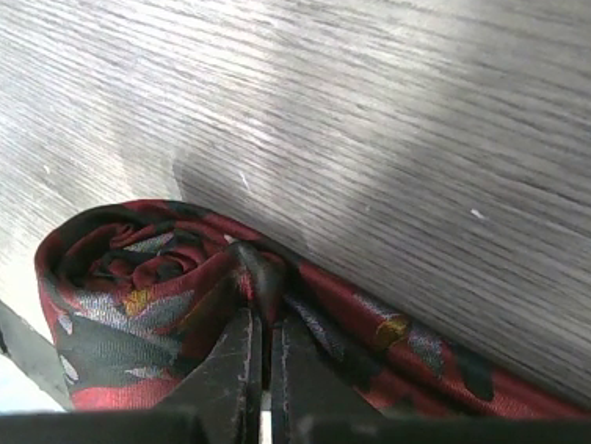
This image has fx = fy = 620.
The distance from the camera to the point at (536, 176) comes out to 9.1 centimetres.
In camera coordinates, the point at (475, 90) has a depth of 9.0 centimetres.
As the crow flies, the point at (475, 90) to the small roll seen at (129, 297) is 8.3 centimetres.
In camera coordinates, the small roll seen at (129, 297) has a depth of 13.2 centimetres.
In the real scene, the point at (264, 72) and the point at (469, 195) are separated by 4.4 centimetres, point to point.
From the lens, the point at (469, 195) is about 10.1 centimetres away.
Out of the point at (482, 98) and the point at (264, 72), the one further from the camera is the point at (264, 72).
